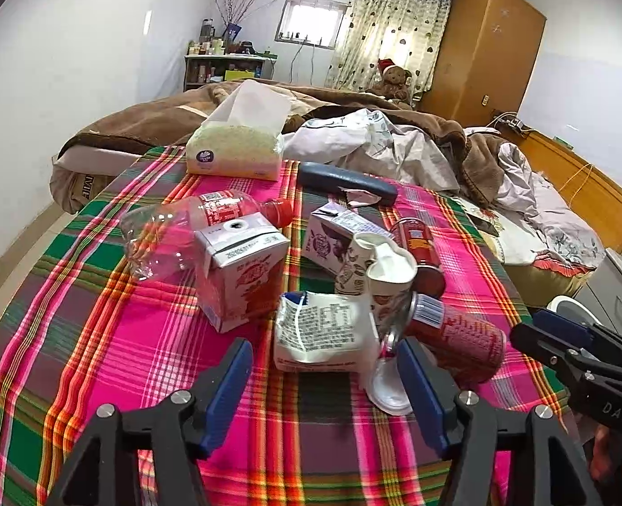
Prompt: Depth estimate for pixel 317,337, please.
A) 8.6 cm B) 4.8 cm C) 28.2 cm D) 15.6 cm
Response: D

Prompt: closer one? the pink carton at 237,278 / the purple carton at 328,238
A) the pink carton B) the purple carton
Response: A

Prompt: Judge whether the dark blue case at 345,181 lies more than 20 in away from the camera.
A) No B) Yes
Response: A

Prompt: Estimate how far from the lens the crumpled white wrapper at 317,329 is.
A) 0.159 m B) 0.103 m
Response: A

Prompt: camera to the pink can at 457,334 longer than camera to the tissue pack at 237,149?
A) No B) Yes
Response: A

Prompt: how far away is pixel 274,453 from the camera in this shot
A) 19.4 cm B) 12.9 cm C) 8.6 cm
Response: B

